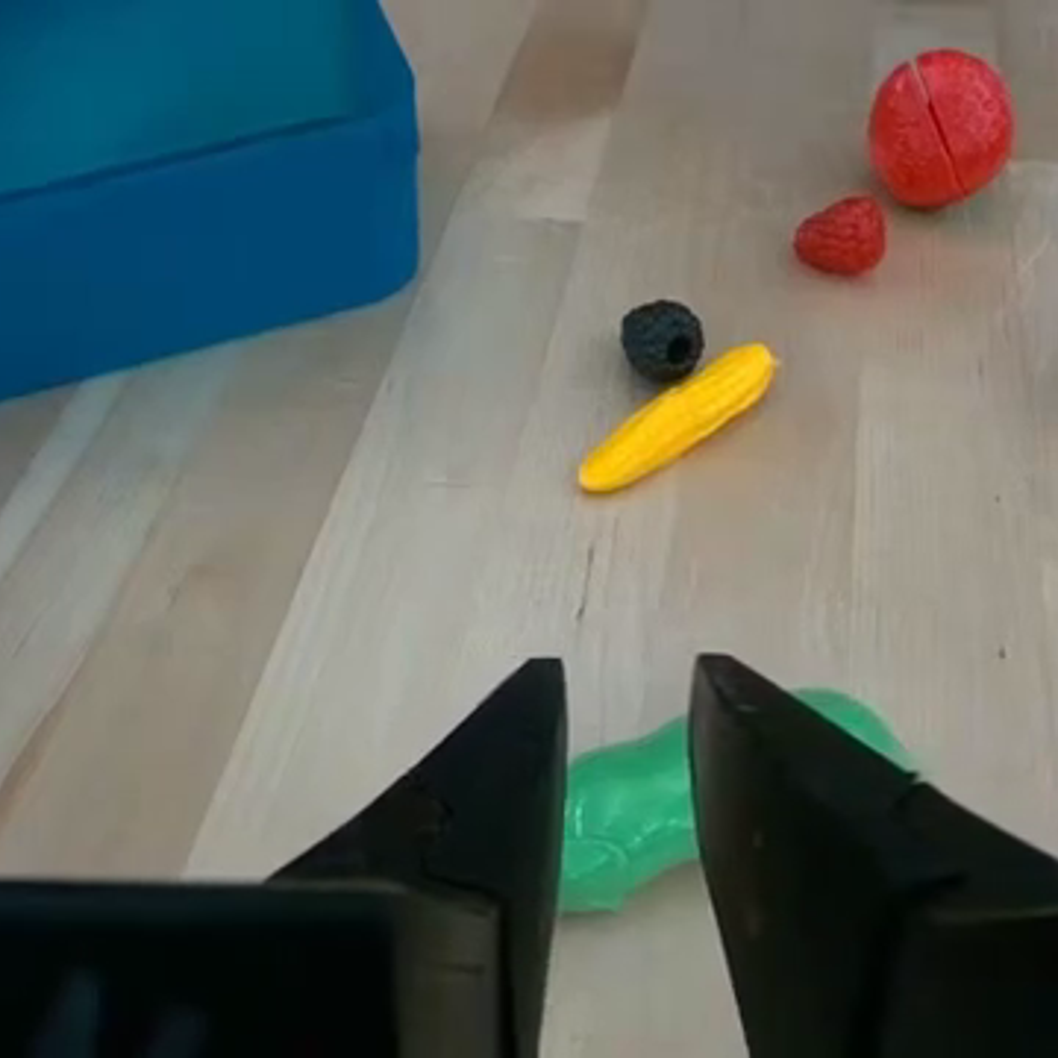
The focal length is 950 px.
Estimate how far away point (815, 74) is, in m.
0.363
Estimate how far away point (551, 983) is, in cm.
19.2
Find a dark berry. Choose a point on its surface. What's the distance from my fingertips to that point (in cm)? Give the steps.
Where the fingertips would meet: at (614, 704), depth: about 11.0 cm
Dark berry: at (665, 339), depth: about 26.6 cm
Forward = object depth - fingertip depth = 26.6 - 11.0 = 15.6 cm
Right of the fingertips: about 2.9 cm
Down from the fingertips: about -7.5 cm
Total distance = sqrt(forward^2 + right^2 + down^2) = sqrt(15.6^2 + 2.9^2 + (-7.5)^2) = 17.6 cm
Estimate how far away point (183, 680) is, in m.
0.234
